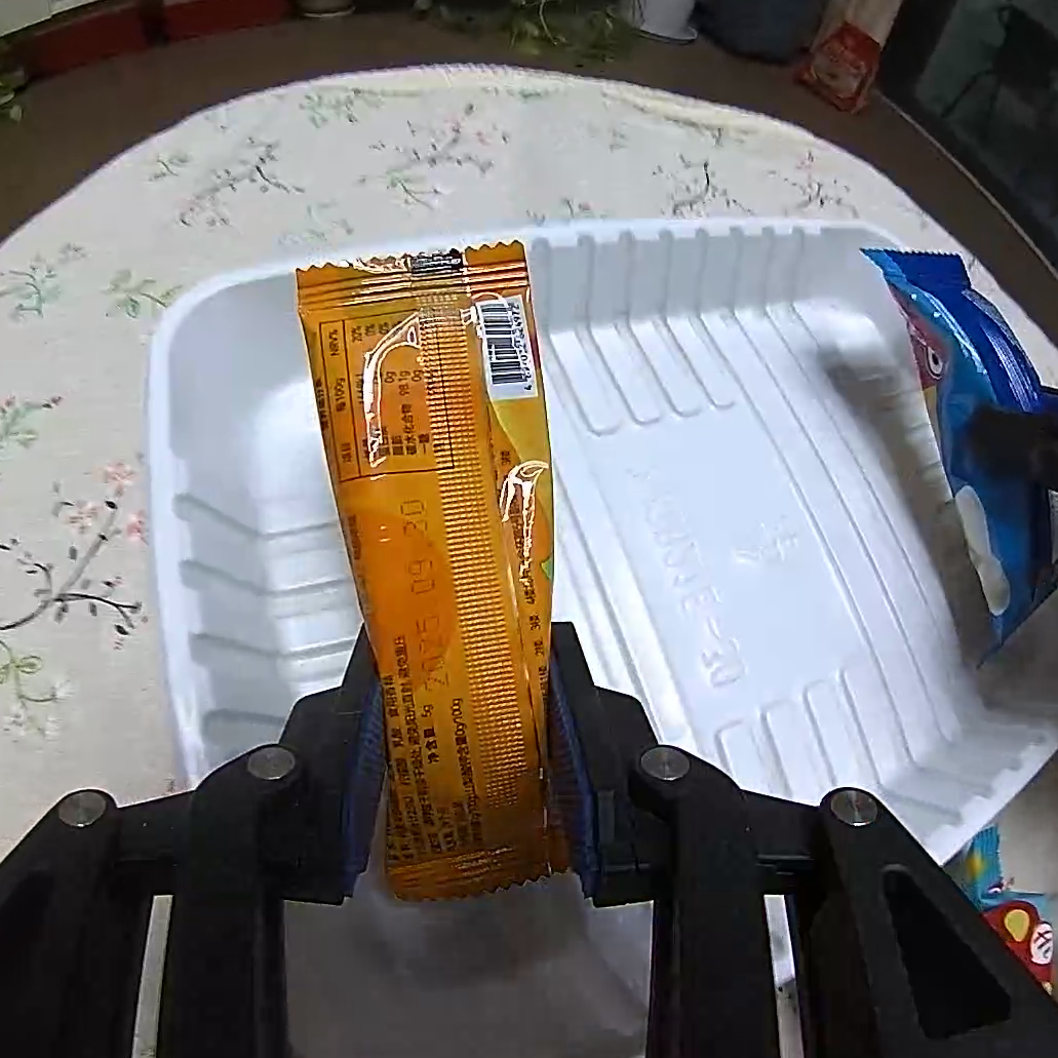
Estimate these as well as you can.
Q1. For the orange packet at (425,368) to end up at the white tray at (761,562), does it shift right or left?
A1. right

Q2. is the orange packet closer to the camera than the white tray at (761,562) or farther? one word please
A2. closer

Q3. Is the orange packet wider than a width of 60 millimetres? Reply YES or NO.
A3. NO

Q4. The white tray at (761,562) remains still. In the picture, must the orange packet travel down or up to get to it?
A4. down

